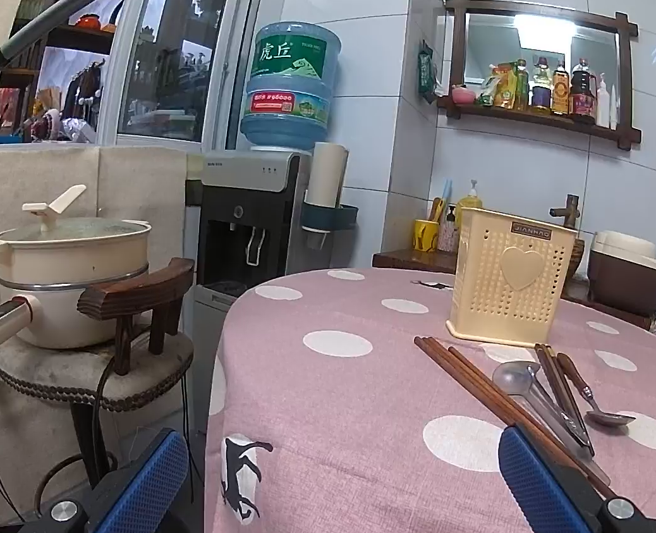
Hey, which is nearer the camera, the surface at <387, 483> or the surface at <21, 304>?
the surface at <387, 483>
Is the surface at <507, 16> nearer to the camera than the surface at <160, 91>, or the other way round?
the surface at <160, 91>
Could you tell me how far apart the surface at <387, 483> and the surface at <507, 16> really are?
1.653 m
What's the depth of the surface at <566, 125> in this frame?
1.100 m
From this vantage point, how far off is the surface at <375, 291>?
0.627 m
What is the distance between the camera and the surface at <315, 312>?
0.479 m
